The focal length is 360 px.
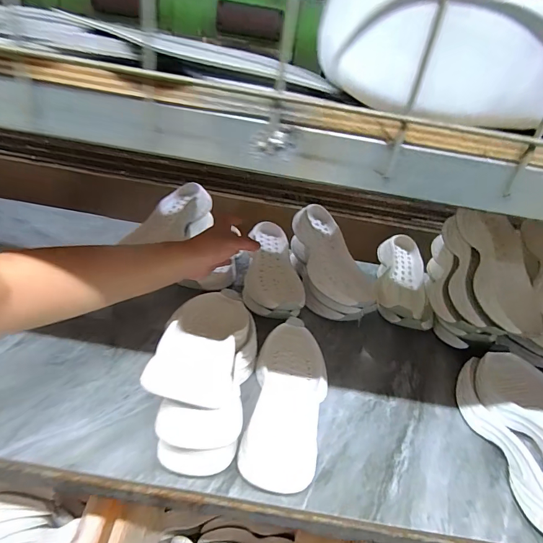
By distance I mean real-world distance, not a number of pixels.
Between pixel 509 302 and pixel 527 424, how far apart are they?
0.236 meters

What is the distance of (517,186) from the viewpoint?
0.643ft

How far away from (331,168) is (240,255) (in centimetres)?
65.6

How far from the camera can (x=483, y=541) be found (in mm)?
390

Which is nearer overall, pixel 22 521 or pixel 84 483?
pixel 84 483

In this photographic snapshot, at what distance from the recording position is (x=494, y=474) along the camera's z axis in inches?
18.18

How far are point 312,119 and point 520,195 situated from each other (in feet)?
0.403

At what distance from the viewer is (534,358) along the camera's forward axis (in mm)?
641

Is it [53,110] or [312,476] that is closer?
[53,110]

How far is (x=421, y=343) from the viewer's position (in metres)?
0.675

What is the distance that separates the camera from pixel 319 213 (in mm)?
775

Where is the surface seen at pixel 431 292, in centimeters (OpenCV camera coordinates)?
(32.1, 4.3, 71.6)

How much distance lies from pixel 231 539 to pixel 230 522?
36 millimetres

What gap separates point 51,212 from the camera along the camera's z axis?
0.937 metres

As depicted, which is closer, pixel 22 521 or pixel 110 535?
pixel 110 535

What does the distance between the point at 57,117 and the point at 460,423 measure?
0.601 meters

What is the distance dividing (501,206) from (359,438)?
0.377 m

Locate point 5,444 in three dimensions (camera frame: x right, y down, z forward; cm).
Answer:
(-29.9, 19.4, 40.2)

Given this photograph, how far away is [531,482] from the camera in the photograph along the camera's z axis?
1.420 ft

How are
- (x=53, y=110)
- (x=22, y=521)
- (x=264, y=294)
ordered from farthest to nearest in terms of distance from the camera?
1. (x=22, y=521)
2. (x=264, y=294)
3. (x=53, y=110)

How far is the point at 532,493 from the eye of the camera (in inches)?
16.76

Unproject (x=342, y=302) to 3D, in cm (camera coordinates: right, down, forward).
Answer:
(12.9, 5.6, 64.8)

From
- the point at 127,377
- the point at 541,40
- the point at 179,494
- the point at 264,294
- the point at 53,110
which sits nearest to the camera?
the point at 541,40
